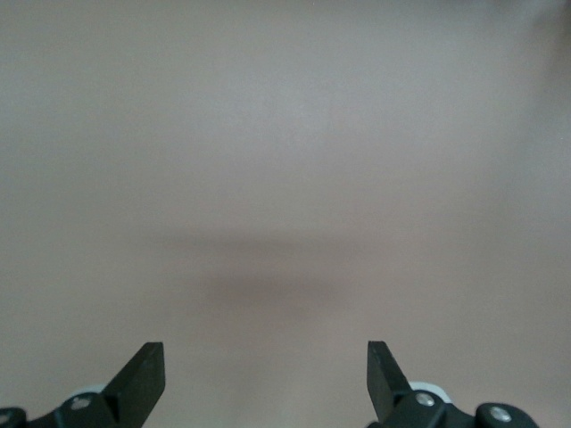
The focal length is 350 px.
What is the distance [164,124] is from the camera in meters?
0.57

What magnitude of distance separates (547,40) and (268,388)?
0.78m

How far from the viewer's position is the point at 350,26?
554mm

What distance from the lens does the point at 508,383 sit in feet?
2.20

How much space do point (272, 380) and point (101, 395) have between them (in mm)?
597

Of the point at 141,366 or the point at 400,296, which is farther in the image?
the point at 400,296

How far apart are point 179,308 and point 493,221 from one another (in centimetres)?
58.6

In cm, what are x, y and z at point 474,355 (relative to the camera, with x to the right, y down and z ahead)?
(35.7, 26.4, 65.8)

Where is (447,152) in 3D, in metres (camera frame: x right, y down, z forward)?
(0.274, -0.112, 0.593)

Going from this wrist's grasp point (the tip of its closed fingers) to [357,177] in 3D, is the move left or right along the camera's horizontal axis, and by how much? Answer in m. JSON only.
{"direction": "right", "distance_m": 0.129}

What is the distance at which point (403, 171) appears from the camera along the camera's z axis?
0.60 m

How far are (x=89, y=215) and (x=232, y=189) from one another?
249 millimetres

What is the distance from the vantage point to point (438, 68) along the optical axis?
57.0cm

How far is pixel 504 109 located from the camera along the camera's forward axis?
585 millimetres

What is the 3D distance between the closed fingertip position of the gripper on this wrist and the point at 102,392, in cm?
7.2

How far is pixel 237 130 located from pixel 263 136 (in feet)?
0.14

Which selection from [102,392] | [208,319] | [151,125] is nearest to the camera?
[102,392]

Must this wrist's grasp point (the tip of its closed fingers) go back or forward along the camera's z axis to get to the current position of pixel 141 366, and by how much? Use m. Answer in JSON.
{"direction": "back", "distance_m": 0.035}

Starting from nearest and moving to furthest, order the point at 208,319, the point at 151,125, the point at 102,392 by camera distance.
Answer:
the point at 102,392, the point at 151,125, the point at 208,319

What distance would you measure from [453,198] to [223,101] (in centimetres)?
43.0

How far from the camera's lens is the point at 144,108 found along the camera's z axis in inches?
22.19

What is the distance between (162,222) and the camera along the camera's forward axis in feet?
1.95

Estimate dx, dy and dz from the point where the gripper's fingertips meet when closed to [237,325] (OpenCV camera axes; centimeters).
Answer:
(-8.2, 13.5, 46.6)

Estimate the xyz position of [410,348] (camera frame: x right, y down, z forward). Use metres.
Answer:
(0.232, 0.247, 0.651)

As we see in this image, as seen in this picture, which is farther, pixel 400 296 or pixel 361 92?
pixel 400 296

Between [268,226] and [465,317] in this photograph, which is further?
[465,317]

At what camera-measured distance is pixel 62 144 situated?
1.863 ft
